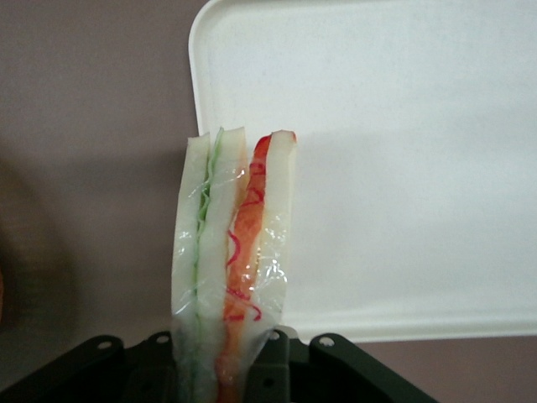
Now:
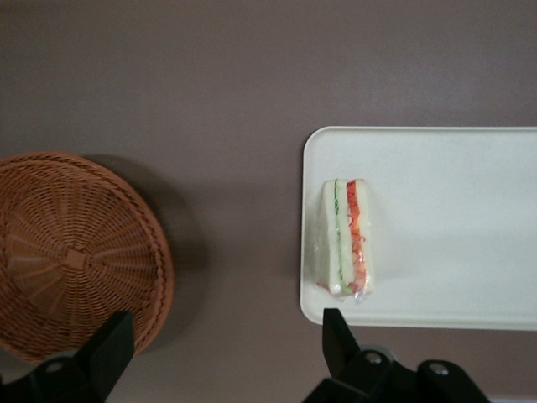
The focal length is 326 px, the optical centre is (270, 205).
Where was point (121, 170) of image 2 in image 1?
out of view
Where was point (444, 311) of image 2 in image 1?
[458, 313]
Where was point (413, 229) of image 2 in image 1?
[403, 182]
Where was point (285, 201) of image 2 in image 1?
[175, 148]
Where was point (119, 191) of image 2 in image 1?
out of view
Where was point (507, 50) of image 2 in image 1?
out of view
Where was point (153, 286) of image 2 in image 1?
out of view
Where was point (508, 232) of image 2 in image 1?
out of view
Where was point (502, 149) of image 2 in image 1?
out of view
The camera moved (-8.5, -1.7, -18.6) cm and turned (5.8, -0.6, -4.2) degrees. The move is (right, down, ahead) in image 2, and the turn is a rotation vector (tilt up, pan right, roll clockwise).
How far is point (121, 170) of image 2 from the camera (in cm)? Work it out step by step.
Match in image 1: out of view, so can't triangulate
Depth ≈ 43.4 cm
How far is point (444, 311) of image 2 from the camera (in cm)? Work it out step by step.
Match in image 1: (458, 313)
Lens distortion: small
With the camera's turn undone = (458, 313) rotated by (-5.8, 0.6, 4.2) degrees = (461, 366)
Shift in y = 366 - 311 = 55 px
Pixels from centre = 366 - 205 = 161 px
Depth = (focal length · move down - pixels from centre · move ahead) / shift = (326 · (-1.7) - 161 · (-18.6)) / 55 = (-554.2 - (-2994.6)) / 55 = 2440.4 / 55 = 44.4 cm
